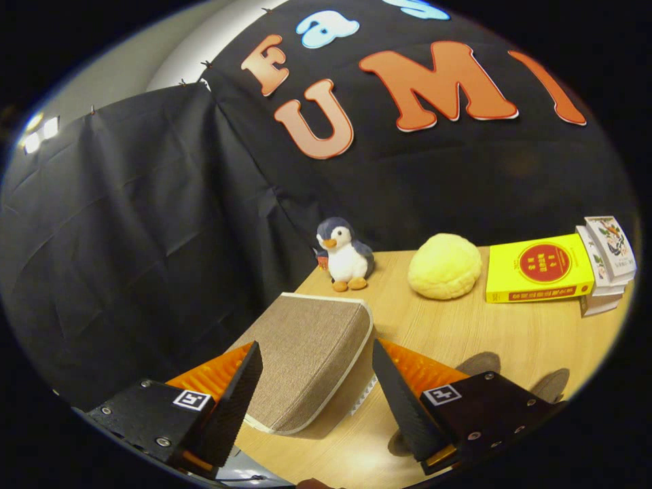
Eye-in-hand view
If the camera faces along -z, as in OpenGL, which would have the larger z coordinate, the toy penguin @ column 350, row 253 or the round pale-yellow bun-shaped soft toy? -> The round pale-yellow bun-shaped soft toy
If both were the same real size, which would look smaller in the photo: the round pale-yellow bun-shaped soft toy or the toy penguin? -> The toy penguin
